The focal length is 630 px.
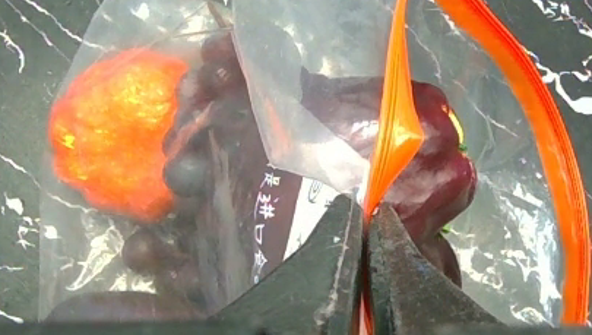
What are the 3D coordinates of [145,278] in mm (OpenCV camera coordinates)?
(-74, 56, 333)

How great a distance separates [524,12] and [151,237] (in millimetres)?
276

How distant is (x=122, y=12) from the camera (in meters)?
0.368

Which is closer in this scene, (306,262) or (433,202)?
(306,262)

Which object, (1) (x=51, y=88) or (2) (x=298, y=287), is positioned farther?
(1) (x=51, y=88)

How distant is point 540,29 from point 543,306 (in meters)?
0.181

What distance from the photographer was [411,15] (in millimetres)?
389

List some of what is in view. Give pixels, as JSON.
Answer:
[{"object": "maroon round fruit", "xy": [408, 163]}]

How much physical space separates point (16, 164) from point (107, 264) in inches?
2.74

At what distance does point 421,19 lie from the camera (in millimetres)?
391

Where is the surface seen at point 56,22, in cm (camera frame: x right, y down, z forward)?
(-13.0, -8.0, 36.2)

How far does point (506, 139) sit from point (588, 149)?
5.9 centimetres

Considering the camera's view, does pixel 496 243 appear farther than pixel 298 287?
Yes

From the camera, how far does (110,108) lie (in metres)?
0.281

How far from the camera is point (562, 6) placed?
412 mm

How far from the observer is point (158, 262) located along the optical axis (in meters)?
0.328

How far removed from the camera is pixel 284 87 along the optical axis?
0.590 ft

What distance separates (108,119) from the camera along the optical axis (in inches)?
11.12
